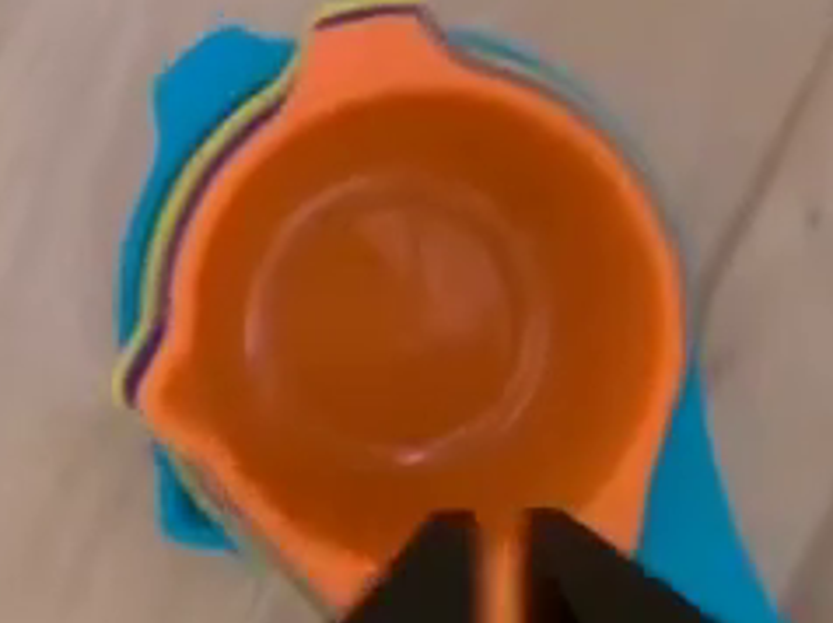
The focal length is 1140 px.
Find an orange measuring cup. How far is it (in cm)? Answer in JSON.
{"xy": [418, 348], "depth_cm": 17.8}
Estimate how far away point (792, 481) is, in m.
0.232
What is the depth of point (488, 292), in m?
0.176
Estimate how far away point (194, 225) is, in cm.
15.2
